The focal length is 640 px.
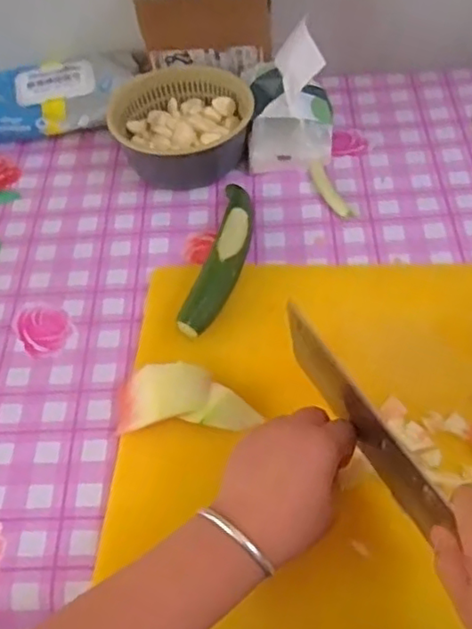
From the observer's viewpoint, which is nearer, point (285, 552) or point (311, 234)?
point (285, 552)

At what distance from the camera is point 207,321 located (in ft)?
1.870

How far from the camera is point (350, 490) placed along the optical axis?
18.51 inches

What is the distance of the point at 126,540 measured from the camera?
1.576ft

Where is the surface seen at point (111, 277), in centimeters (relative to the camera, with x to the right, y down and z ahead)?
(-12.5, -3.8, 64.9)

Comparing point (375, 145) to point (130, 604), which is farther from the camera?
point (375, 145)

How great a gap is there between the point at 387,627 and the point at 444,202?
1.392 ft

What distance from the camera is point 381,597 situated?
45.3cm

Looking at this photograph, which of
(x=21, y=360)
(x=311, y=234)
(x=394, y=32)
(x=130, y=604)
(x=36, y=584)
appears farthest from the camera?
(x=394, y=32)

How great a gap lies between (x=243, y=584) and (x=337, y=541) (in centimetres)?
10.0

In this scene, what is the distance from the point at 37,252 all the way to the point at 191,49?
29.8 cm

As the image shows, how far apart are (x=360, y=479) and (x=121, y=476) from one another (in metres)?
0.185

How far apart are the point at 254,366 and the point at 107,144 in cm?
38.1

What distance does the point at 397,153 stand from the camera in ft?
2.413

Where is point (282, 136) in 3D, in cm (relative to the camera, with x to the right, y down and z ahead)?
(5.1, -19.3, 70.1)

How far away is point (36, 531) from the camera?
0.495 meters

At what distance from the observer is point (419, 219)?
2.186 feet

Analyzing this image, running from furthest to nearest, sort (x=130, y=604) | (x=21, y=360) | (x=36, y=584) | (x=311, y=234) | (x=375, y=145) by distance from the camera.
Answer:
(x=375, y=145) → (x=311, y=234) → (x=21, y=360) → (x=36, y=584) → (x=130, y=604)

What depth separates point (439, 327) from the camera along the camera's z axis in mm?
588

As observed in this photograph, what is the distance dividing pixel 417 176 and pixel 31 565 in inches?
21.22

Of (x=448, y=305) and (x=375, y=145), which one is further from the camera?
(x=375, y=145)

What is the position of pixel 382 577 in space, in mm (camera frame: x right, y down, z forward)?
(104, 188, 456)

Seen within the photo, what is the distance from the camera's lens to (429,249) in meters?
0.640
